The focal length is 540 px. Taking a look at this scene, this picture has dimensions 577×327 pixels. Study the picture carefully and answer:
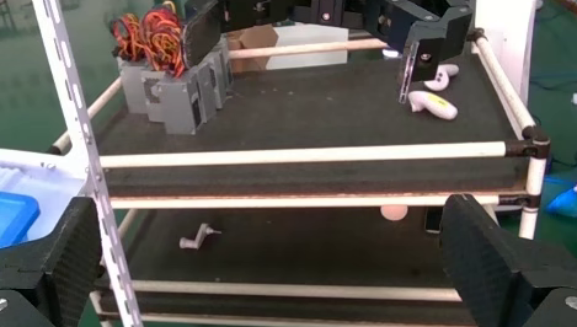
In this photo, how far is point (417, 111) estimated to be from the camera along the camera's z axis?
1325mm

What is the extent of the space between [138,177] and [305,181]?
402mm

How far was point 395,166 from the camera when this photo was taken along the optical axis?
1.119 meters

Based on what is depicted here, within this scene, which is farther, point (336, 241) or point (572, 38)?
point (572, 38)

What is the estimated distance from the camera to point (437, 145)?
109.7 centimetres

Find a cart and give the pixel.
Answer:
[306,105]

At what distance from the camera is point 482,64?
1.529 metres

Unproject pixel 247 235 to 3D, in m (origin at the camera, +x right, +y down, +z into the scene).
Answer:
(-0.125, 0.218, 1.604)

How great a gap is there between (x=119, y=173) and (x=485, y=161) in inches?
31.73

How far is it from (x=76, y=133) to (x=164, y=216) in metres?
1.081

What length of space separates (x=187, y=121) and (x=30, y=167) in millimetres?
740

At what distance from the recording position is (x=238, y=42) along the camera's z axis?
5.877ft

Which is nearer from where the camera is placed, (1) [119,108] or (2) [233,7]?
(2) [233,7]

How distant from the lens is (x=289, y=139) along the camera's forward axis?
4.189 feet

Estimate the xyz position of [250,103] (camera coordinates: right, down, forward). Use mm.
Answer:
(-111, -168, 1522)

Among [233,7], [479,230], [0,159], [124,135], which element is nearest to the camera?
[479,230]

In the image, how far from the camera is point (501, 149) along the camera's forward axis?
1058 mm

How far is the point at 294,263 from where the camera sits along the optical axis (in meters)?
1.490
